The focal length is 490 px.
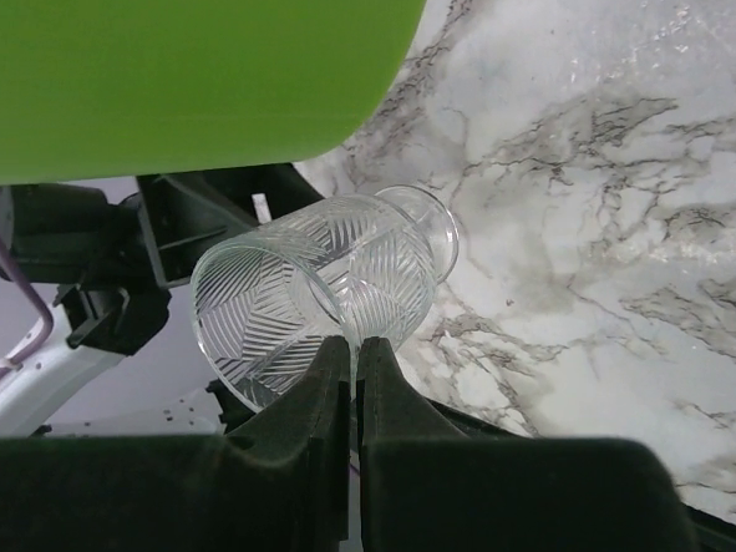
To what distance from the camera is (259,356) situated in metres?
0.184

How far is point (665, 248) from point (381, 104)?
226 millimetres

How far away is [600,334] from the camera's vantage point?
268 millimetres

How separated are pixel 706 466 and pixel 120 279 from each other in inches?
15.59

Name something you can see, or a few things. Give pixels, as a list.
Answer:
- green glass (189, 65)
- clear ribbed wine glass (314, 310)

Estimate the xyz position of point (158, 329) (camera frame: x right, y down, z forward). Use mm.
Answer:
(-182, 47, 428)

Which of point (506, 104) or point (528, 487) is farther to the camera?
point (506, 104)

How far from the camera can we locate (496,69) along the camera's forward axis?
269 millimetres

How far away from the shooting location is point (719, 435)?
228mm

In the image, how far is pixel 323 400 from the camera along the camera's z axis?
0.302 ft

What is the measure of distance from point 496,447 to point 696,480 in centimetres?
28.4

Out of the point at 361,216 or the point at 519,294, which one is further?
the point at 519,294

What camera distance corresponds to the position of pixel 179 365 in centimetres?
93.5

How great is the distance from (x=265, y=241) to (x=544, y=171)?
0.173 metres

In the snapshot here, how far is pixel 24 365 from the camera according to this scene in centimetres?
40.5

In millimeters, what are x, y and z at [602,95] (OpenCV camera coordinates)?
(109, -84, 224)

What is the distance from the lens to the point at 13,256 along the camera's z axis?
31.6 cm

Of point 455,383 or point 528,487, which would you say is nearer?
point 528,487
